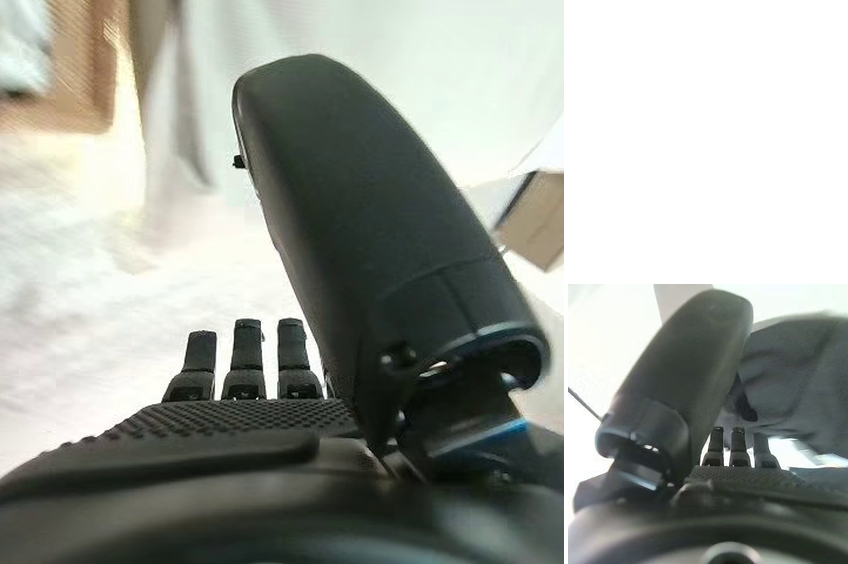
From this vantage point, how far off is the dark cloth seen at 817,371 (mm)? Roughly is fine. Approximately 212 millimeters.
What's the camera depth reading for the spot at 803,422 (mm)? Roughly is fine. Estimated at 251 millimeters.
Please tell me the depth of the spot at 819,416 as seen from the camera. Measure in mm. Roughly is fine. The camera is 241 millimeters from the spot at 819,416.
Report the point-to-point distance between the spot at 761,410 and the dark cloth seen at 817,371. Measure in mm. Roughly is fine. Roughly 82 millimeters in a straight line.
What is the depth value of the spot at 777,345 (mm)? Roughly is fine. Its depth is about 214 millimeters.
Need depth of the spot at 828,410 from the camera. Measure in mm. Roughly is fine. 235 millimeters, roughly.
